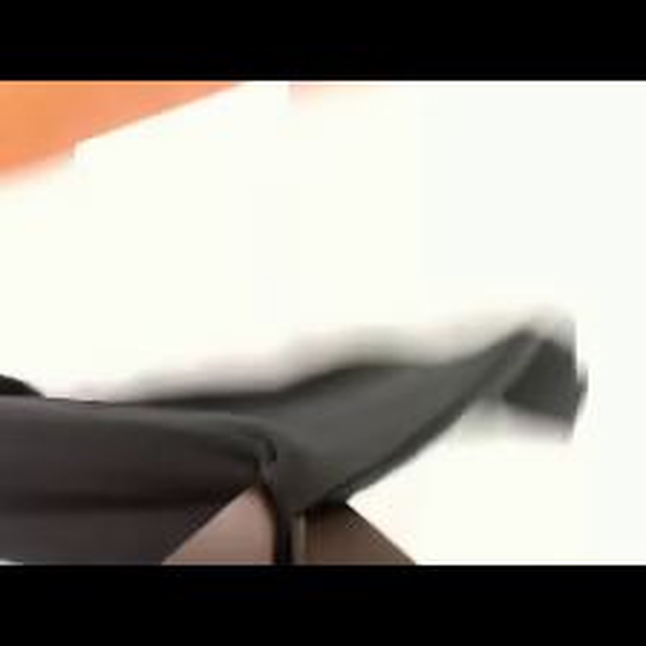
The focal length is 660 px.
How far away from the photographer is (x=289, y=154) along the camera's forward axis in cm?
52.9

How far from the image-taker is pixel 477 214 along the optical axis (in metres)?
0.449

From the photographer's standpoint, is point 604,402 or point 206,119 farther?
point 206,119

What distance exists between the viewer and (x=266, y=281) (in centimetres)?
53.7

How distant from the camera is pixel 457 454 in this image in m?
0.447

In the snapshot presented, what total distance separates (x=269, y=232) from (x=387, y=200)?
104 millimetres

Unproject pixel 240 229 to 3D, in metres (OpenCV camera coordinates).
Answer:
(-0.033, -0.109, 0.553)

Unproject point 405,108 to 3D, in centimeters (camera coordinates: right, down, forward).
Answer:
(9.0, -18.1, 47.7)

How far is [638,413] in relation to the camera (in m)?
0.397

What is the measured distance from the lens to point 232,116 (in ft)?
1.880

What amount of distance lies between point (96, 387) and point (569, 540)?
1.389 feet

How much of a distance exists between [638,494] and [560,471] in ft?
0.142

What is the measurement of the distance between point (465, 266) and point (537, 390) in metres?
0.096

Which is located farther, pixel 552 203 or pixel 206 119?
pixel 206 119

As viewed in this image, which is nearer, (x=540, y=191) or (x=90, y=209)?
(x=540, y=191)

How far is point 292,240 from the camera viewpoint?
20.70 inches

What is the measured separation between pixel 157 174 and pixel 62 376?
218mm

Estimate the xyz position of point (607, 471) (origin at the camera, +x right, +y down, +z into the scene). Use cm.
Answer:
(19.8, 6.8, 40.2)

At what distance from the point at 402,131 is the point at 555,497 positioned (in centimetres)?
27.3

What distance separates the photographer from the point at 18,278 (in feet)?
2.292

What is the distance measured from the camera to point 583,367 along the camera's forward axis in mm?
412
